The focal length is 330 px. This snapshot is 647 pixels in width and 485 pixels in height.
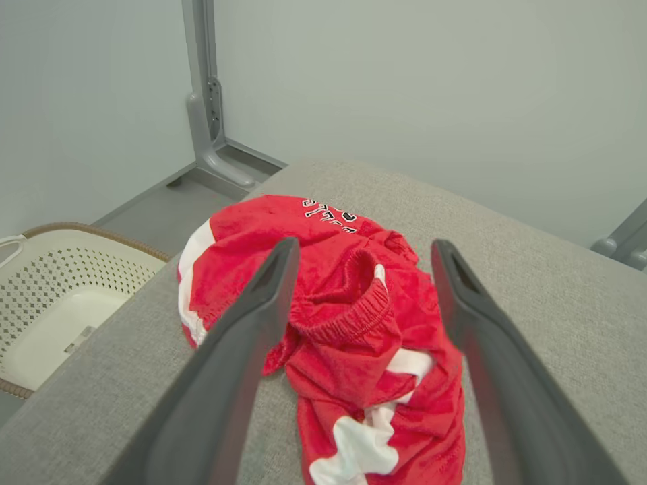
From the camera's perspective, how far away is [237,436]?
0.224 feet

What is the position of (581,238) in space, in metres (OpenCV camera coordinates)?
(0.538, -0.007, 0.638)

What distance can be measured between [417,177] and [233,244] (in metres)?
0.561

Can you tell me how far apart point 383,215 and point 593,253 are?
0.889 ft

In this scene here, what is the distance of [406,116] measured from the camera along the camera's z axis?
0.658 m

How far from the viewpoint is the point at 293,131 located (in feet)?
2.663

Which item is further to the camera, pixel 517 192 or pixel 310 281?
pixel 517 192

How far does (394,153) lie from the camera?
722 millimetres

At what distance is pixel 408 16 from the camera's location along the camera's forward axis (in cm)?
55.0

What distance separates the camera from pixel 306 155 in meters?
0.837

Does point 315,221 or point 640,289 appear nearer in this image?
point 315,221

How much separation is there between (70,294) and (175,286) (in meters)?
0.472

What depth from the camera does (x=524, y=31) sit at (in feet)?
1.590

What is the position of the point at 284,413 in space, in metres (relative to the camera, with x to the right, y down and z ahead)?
(-0.024, 0.109, 0.214)

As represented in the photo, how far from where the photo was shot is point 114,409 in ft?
0.701

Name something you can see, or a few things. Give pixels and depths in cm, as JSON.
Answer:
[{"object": "garment", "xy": [357, 337], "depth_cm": 19.0}]

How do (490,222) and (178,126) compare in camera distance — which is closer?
(490,222)

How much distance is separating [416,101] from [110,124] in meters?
0.567
